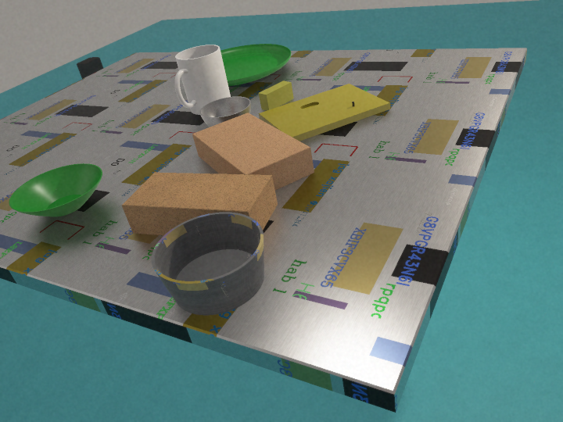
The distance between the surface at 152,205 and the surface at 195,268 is 11.8 cm.
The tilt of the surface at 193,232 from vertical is 9°.
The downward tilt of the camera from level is 33°.
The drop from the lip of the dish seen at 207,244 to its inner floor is 4.9 cm.
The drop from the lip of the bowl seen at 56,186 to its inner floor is 3.6 cm.
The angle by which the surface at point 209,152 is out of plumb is 1°.
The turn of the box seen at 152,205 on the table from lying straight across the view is 18°.
